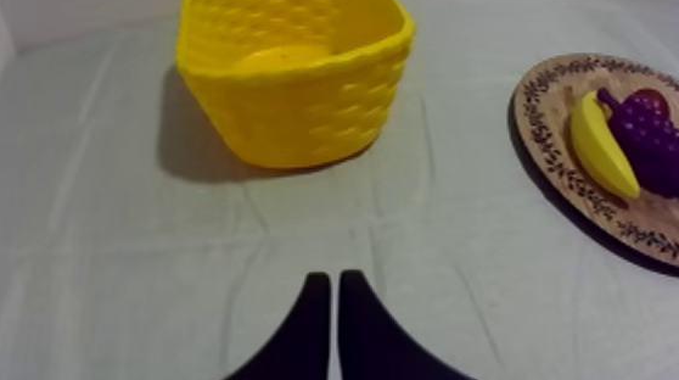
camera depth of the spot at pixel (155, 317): 12.1 in
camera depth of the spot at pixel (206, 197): 15.3 in
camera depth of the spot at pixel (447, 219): 14.4 in
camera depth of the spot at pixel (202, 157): 16.6 in
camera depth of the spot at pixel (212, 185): 15.7 in
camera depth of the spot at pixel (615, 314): 11.6 in
